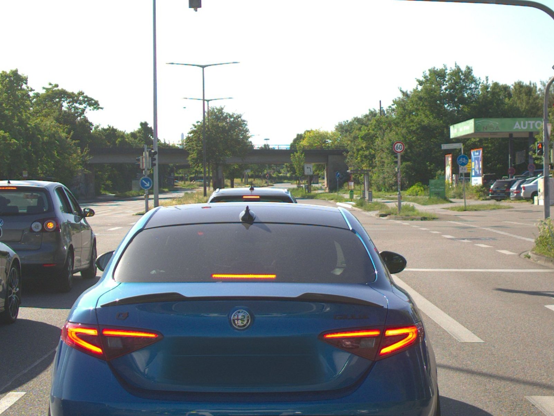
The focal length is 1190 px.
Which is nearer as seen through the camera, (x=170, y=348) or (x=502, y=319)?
(x=170, y=348)

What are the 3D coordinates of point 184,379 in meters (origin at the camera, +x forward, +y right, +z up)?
(5.04, -0.39, -0.72)

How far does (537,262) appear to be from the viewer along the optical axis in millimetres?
23465

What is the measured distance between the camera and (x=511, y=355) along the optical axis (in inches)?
430

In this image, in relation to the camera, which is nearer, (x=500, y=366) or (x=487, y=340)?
(x=500, y=366)

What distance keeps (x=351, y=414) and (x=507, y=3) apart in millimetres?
21140

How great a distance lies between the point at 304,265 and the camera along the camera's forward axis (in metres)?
5.52

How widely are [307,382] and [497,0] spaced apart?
21.1 metres

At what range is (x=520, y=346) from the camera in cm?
1142

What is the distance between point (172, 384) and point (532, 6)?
70.3 ft

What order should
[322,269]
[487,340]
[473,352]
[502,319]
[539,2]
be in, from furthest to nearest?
[539,2] → [502,319] → [487,340] → [473,352] → [322,269]

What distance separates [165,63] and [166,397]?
189 ft

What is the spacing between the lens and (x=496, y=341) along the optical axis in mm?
11870

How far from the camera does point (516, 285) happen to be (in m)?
18.7

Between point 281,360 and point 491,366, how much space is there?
5.54 meters

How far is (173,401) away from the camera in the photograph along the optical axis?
508cm

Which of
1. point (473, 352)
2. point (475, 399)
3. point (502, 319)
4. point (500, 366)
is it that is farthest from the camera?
point (502, 319)

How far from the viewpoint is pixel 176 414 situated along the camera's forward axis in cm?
495

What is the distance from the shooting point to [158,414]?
497cm

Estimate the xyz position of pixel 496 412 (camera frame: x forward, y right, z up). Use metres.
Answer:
(8.04, 1.49, -1.38)

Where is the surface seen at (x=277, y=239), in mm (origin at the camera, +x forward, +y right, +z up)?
(5559, 0, -146)

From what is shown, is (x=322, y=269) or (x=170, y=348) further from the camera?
(x=322, y=269)

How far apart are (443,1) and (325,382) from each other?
20912 mm
